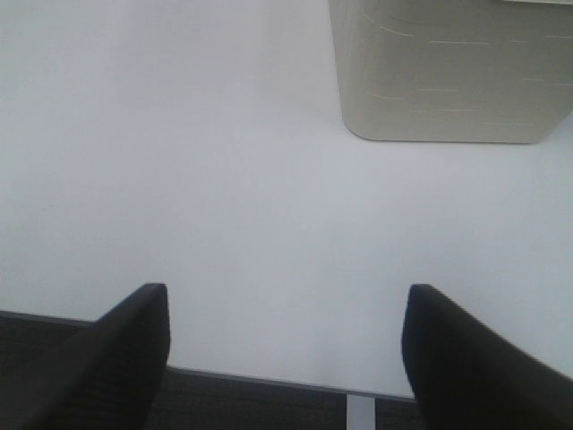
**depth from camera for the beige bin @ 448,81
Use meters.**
0.379

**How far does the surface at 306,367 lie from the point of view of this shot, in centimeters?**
32.3

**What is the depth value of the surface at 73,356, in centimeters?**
8.1

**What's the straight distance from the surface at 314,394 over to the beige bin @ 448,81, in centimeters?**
27.1

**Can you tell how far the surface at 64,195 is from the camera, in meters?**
0.400

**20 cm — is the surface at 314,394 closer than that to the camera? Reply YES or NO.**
NO

